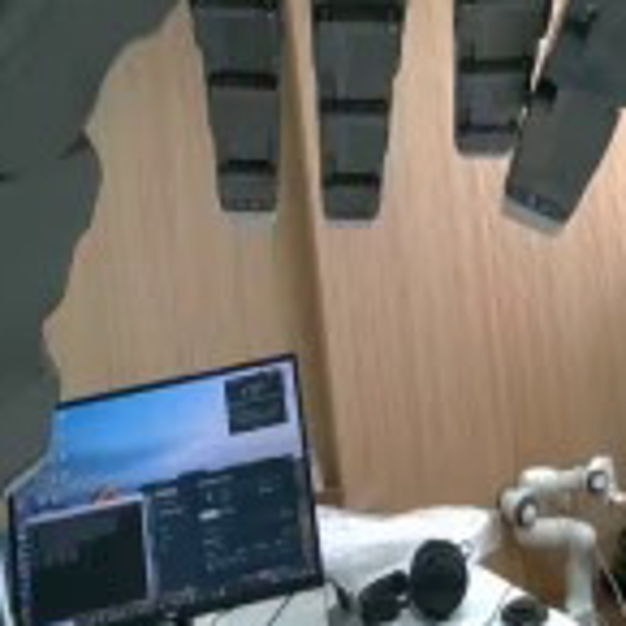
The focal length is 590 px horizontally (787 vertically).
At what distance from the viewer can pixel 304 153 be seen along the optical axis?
9.235 feet

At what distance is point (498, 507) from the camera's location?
9.022 feet

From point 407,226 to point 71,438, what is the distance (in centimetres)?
197.4

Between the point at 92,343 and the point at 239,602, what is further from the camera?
the point at 92,343

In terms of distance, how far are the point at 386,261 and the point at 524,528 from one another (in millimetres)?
1085

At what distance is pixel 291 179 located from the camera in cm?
297.9

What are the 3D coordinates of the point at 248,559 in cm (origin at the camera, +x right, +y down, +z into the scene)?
(-11.5, 33.1, 103.9)

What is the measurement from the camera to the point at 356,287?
2704 mm

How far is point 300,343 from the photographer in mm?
2895

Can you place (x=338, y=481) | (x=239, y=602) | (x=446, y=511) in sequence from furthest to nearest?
(x=338, y=481) > (x=446, y=511) > (x=239, y=602)

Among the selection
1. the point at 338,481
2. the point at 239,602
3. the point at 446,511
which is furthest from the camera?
the point at 338,481

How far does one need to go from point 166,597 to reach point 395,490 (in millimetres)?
1774

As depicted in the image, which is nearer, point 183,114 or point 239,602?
point 239,602

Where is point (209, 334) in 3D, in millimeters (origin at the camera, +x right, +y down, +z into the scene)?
(-493, 81, 2836)

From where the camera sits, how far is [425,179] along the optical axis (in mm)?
2816

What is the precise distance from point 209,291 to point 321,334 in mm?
576

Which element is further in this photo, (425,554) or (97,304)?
(97,304)

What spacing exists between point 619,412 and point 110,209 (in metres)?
2.647

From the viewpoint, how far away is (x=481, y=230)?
2865 millimetres

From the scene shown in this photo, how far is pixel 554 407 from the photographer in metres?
2.903

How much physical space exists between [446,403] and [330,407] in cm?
54.9

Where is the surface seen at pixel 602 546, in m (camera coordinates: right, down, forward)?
(1.471, 0.893, 2.919)

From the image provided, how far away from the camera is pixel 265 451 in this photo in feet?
3.529
